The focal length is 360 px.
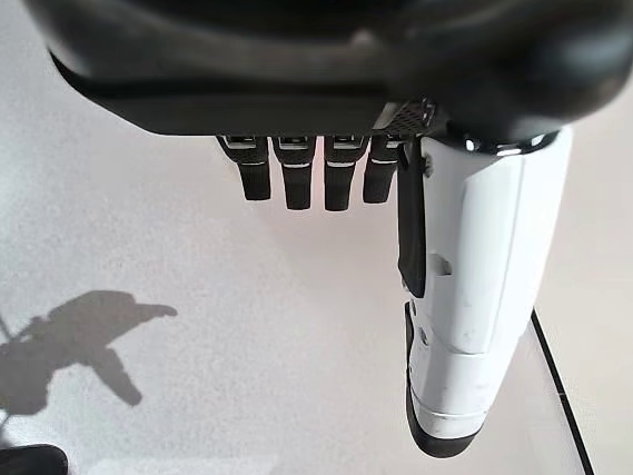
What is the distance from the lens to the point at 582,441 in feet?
4.073

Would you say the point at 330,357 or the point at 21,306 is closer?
the point at 21,306

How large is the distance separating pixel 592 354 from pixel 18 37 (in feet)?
5.901

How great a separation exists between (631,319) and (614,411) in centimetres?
30.4

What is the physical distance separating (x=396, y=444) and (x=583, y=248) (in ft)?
3.425

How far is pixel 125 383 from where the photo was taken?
1.784 ft

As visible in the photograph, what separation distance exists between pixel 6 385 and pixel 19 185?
0.290 meters

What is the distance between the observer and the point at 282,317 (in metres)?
0.779

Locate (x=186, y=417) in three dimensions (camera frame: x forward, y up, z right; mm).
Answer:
(576, -282, -203)

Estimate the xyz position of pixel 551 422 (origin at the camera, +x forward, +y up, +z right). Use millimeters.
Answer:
(1300, -664, 844)

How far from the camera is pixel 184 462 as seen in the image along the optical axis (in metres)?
0.550

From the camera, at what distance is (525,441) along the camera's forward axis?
3.765 ft

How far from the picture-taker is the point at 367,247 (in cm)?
107.4

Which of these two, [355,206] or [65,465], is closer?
[65,465]

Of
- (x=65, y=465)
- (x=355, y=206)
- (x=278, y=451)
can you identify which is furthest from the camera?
(x=355, y=206)

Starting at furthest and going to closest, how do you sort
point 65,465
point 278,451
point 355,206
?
point 355,206
point 278,451
point 65,465

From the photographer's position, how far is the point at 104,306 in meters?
0.567

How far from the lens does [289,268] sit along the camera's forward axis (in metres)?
0.849

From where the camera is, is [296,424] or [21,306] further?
[296,424]

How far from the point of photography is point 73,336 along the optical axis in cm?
52.7

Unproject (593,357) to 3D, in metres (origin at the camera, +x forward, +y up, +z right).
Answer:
(1.256, -0.420, 0.967)

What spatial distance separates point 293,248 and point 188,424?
430mm

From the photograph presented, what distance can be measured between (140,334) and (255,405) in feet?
0.773
